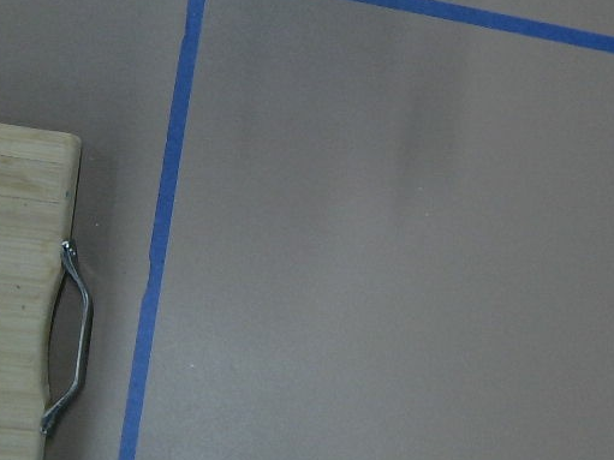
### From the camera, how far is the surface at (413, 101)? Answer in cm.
36.1

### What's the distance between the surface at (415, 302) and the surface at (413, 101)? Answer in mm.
131

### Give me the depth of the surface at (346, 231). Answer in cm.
36.0

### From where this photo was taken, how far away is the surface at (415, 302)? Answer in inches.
14.5

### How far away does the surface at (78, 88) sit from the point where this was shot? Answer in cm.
33.4

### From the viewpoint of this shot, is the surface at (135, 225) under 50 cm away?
Yep.

